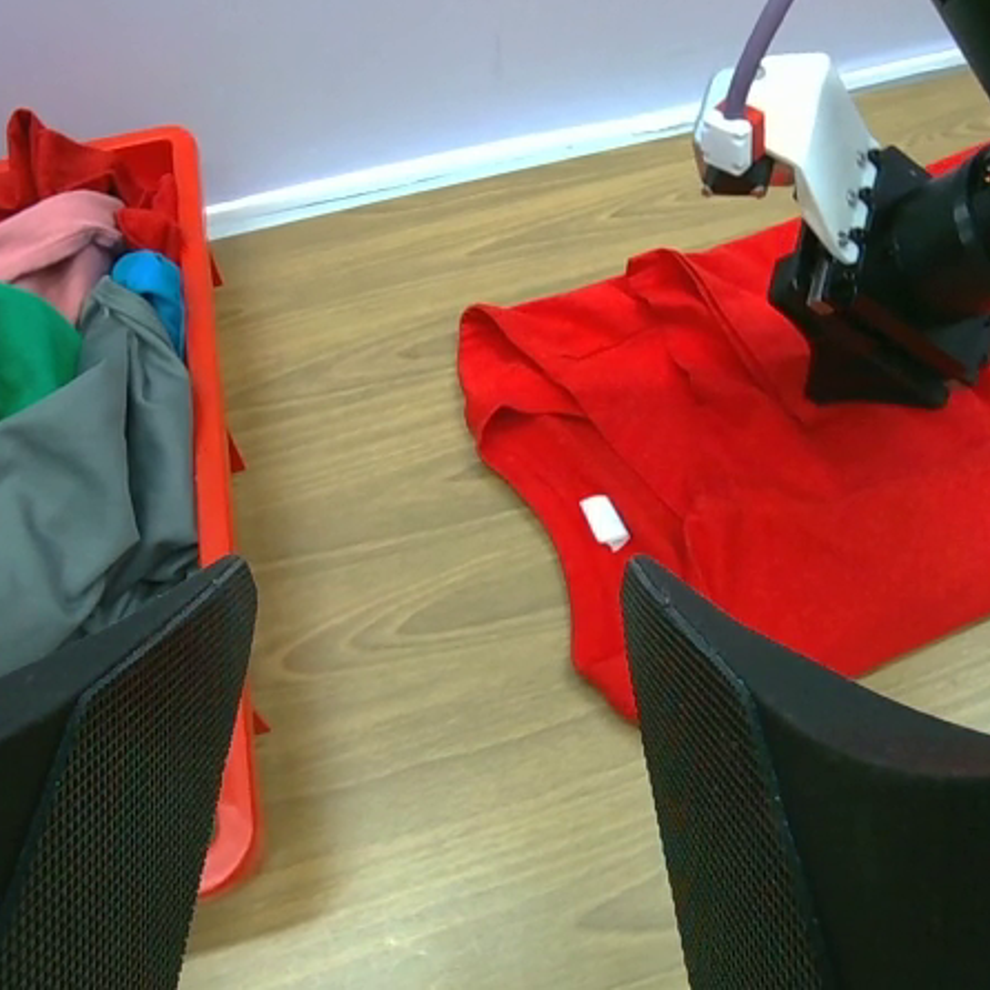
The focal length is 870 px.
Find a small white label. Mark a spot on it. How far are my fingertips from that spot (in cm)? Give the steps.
Where the fingertips would meet: at (432, 577), depth: about 14.9 cm
Small white label: at (600, 511), depth: about 43.6 cm
Forward = object depth - fingertip depth = 43.6 - 14.9 = 28.7 cm
Right of the fingertips: about 7.2 cm
Down from the fingertips: about 0.3 cm
Total distance = sqrt(forward^2 + right^2 + down^2) = sqrt(28.7^2 + 7.2^2 + 0.3^2) = 29.6 cm
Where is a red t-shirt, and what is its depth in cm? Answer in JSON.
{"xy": [855, 529], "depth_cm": 42.4}
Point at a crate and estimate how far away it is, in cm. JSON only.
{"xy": [156, 152], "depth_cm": 51.9}
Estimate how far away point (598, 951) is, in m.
0.340
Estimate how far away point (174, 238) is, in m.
0.459
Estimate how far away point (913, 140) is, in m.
0.595
